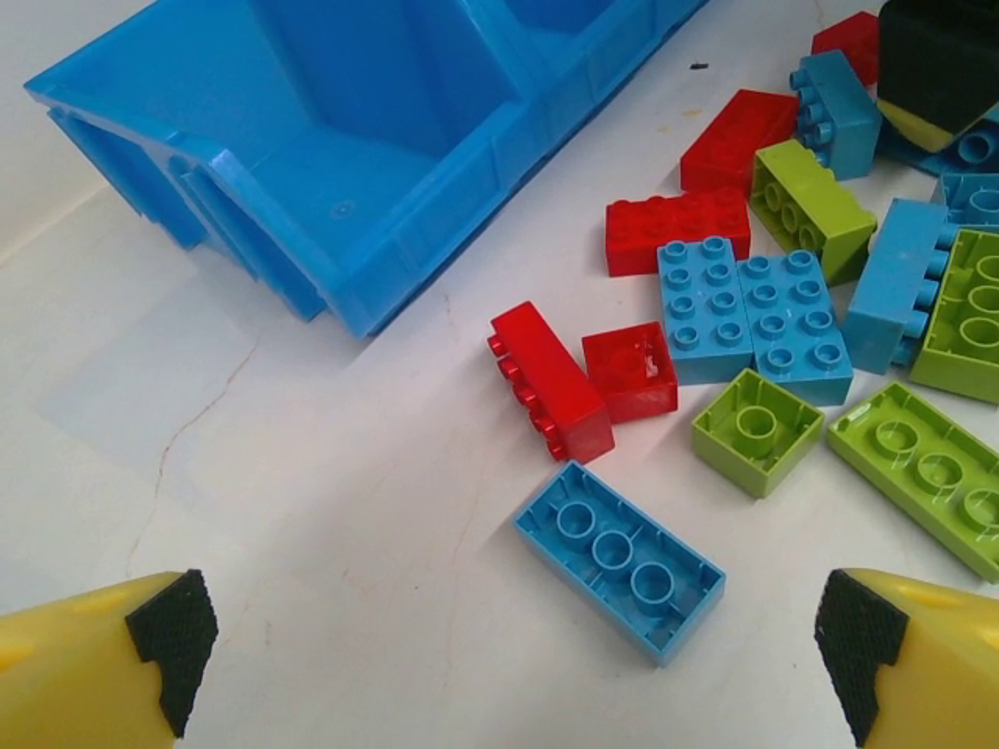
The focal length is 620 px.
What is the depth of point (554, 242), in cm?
32.0
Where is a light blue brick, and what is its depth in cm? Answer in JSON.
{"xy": [837, 110], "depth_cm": 28.1}
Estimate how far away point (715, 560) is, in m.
0.208
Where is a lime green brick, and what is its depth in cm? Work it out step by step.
Position in the image: (799, 202)
Endpoints: (778, 242), (839, 184)
Size in the image = √((839 − 778)² + (242 − 184)²) = 84 px
Real size ≈ 3.4 cm
Distance = focal length × real size / size in the image = 620 × 3.4 / 84 = 25.1 cm
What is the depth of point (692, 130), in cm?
34.7
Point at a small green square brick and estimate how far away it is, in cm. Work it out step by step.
Position in the image: (757, 429)
Endpoints: (718, 472), (789, 393)
Size in the image = √((789 − 718)² + (472 − 393)²) = 106 px
Real size ≈ 3.7 cm
Distance = focal length × real size / size in the image = 620 × 3.7 / 106 = 21.6 cm
